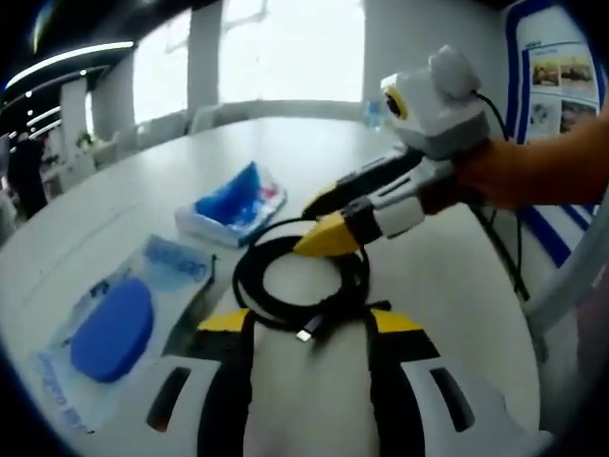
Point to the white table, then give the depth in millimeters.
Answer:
(440, 278), 170 millimeters

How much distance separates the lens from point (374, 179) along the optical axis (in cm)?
17.7

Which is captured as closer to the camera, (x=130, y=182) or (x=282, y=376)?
(x=282, y=376)

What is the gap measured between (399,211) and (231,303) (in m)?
0.136

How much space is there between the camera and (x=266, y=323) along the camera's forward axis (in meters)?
0.138

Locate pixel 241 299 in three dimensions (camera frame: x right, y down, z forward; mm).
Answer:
(-48, 54, 151)

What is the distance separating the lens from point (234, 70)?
6.385 feet

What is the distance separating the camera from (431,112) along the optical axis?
0.102 metres

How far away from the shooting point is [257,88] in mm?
2023

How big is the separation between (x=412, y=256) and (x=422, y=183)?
0.110m

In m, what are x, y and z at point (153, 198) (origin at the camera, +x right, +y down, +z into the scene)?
(-0.267, -0.051, 0.303)

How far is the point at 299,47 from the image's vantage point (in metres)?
1.632

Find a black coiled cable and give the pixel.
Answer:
[280,288]

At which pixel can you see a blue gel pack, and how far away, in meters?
[241,196], 0.260 meters

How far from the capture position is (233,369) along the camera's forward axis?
6.5cm

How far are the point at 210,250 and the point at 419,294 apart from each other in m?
0.202

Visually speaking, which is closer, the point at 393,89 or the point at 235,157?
the point at 393,89

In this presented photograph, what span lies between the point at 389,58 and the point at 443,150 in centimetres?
216.7

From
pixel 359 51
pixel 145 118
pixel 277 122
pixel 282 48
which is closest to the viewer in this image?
pixel 277 122

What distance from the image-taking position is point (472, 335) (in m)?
0.114

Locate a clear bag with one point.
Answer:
(112, 330)
